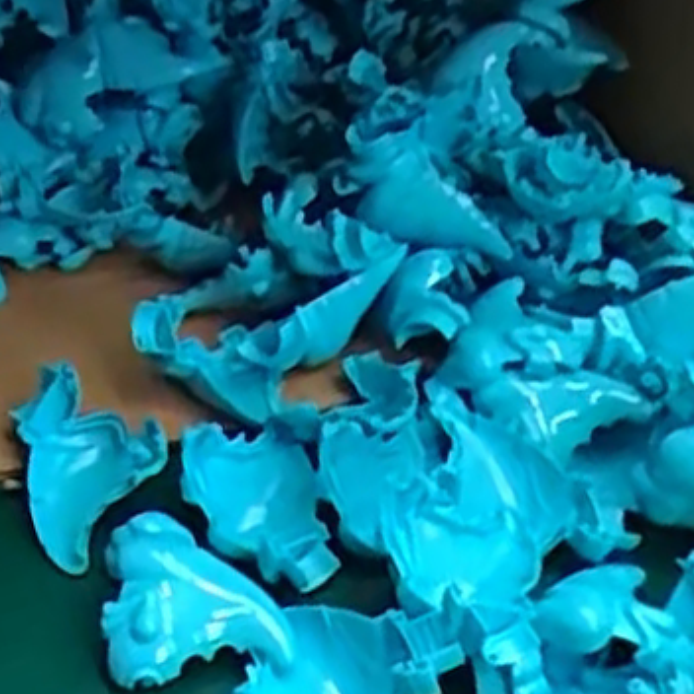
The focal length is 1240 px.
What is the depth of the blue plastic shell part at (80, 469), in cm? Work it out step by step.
Endpoints: (156, 422), (50, 561)
Physical size ~ 6.3 cm
Size in the image = sqrt((156 - 50)**2 + (561 - 422)**2) = 175 px
Depth = focal length * physical size / size in the image = 1240 * 6.3 / 175 = 44.6 cm
